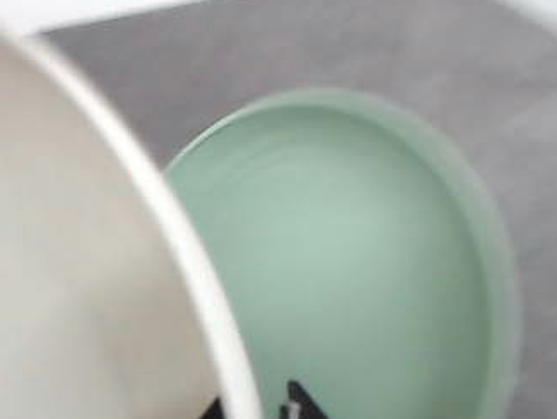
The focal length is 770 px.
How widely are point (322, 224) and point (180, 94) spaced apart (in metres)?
0.321

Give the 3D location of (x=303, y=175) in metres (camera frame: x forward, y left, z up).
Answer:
(0.371, -0.012, 0.016)

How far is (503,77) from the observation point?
77.3cm

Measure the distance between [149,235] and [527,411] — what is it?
0.372m

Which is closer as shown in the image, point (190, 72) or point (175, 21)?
point (190, 72)

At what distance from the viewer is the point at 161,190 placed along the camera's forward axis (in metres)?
0.132

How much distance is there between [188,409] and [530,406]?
1.191ft

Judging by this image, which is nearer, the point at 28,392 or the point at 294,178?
the point at 28,392

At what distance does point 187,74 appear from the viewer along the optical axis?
67.7 centimetres

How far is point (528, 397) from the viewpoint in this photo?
46.7 cm

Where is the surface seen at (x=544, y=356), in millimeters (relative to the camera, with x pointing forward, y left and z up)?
(496, -168, -93)

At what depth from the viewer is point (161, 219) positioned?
128mm

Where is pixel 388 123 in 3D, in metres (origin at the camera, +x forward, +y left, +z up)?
(0.359, -0.051, 0.039)

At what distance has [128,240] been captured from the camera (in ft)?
0.500

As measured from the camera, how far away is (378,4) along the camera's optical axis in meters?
0.857

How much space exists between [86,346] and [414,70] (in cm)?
63.8

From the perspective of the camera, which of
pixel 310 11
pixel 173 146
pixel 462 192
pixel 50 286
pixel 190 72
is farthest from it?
pixel 310 11

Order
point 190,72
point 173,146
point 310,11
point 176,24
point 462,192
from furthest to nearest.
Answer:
point 310,11 → point 176,24 → point 190,72 → point 173,146 → point 462,192

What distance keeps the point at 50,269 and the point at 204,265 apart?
56 millimetres

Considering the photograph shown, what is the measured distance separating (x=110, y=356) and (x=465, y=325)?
20.8 centimetres

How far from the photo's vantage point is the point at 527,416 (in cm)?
45.6

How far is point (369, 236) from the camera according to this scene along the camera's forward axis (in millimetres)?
356

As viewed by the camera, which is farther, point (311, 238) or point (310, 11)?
point (310, 11)
